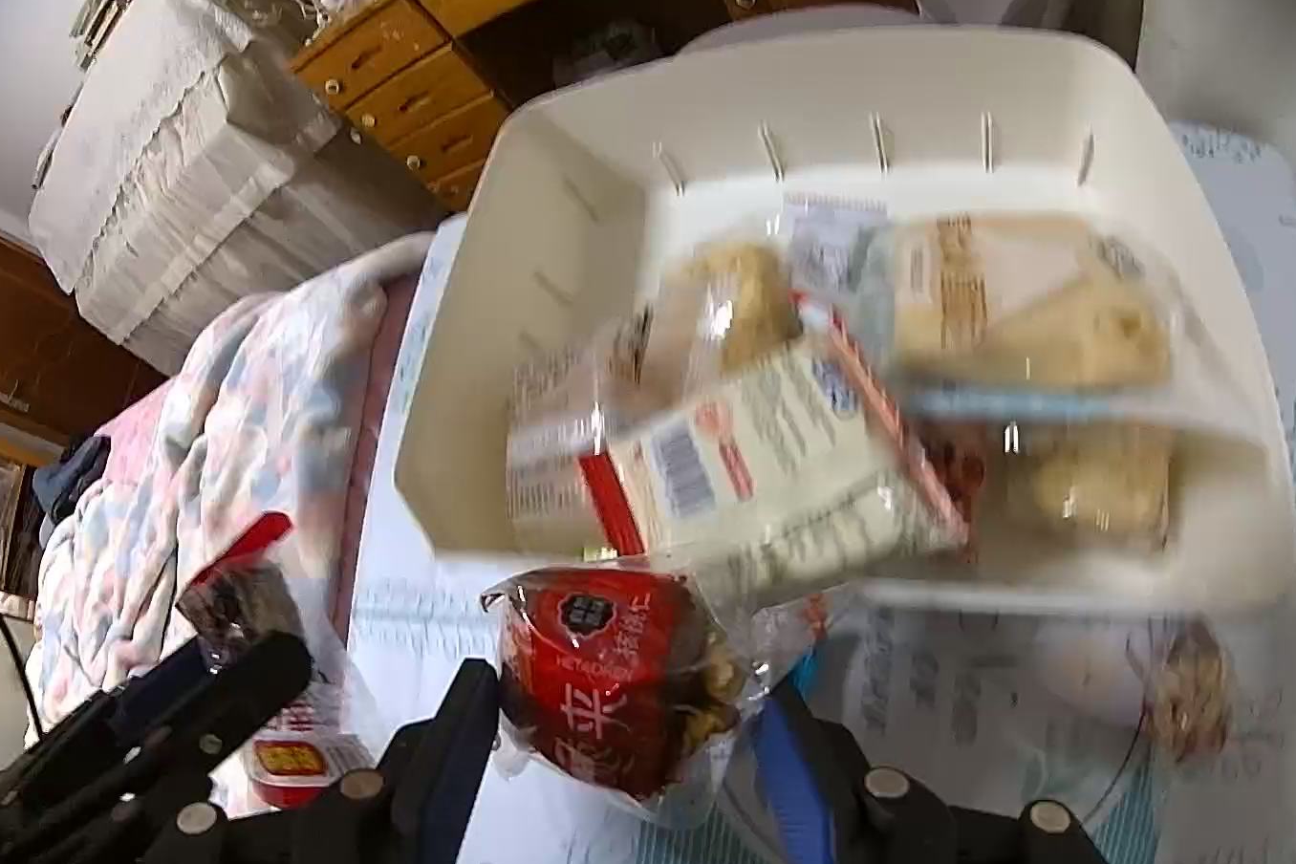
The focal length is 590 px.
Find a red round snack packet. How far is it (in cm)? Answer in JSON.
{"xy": [611, 673], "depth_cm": 10.0}
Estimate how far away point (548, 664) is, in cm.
10.5
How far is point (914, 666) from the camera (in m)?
0.201
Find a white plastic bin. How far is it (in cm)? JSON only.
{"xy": [525, 176], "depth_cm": 27.2}
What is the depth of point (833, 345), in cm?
13.7
